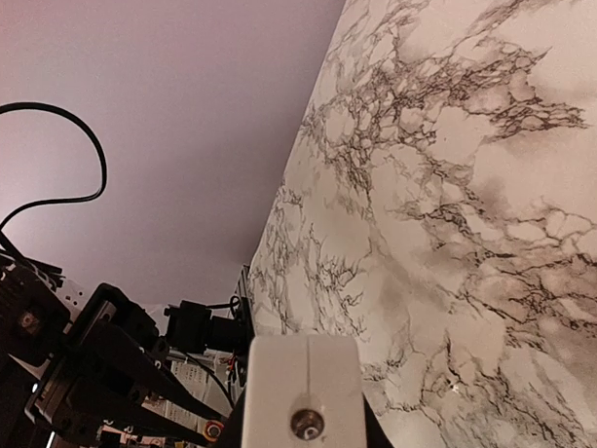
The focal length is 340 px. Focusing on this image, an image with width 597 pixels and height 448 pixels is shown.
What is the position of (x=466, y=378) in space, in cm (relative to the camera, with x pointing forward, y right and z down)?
(14.8, 8.8, 8.1)

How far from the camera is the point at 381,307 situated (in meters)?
0.242

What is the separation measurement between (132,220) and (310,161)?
425 millimetres

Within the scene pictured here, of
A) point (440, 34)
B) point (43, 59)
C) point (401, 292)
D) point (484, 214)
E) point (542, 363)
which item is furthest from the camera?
point (43, 59)

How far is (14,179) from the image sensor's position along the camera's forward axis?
57.5cm

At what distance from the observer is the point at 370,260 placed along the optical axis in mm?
275

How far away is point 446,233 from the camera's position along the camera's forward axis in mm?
197

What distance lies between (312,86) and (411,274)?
54.1 cm

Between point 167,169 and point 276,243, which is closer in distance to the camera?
point 276,243

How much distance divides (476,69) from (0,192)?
0.916 metres

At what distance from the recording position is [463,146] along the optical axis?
7.78 inches

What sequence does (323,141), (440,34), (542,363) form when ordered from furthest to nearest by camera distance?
(323,141)
(440,34)
(542,363)

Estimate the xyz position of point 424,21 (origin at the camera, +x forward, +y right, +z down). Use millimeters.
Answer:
(271, 124, -196)

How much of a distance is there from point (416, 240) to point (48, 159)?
29.10 inches

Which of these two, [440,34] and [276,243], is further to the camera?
[276,243]

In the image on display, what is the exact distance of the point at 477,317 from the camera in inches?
6.11

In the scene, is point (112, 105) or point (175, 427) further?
point (112, 105)

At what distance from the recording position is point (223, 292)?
0.786 metres

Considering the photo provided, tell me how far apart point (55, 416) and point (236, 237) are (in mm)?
616

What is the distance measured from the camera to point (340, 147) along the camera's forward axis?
0.405 metres

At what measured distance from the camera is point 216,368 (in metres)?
0.651

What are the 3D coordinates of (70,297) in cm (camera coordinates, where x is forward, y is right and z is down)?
(43.3, -35.5, 11.7)

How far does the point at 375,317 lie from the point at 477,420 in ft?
0.397
